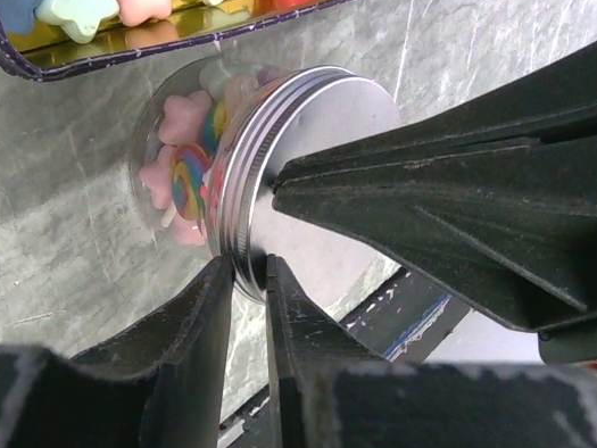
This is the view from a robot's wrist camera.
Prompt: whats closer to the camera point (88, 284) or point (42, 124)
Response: Point (42, 124)

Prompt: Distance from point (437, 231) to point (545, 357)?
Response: 0.050 m

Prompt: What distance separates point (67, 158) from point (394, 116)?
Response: 0.113 m

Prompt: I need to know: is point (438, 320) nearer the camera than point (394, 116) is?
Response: Nope

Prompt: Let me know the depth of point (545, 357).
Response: 0.141 m

